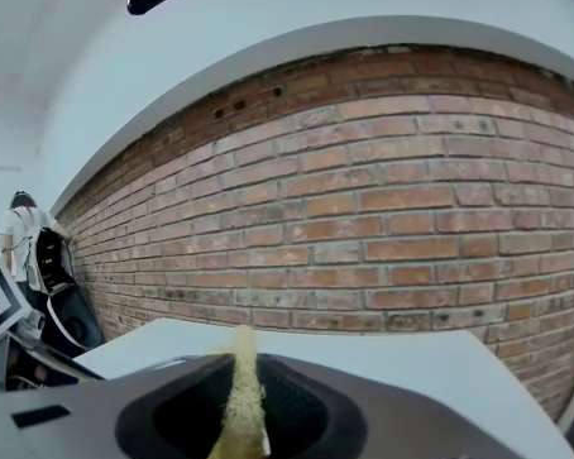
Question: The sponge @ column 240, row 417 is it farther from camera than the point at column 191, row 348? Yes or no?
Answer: No

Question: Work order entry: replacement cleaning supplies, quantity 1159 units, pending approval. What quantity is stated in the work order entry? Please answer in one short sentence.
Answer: The stated quantity is 1159 units.

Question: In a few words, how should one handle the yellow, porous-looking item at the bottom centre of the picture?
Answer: Grip gently; avoid tearing it.

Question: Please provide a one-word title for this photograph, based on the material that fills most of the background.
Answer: Brickwork

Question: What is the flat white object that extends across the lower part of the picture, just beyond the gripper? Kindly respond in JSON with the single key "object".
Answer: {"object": "table"}

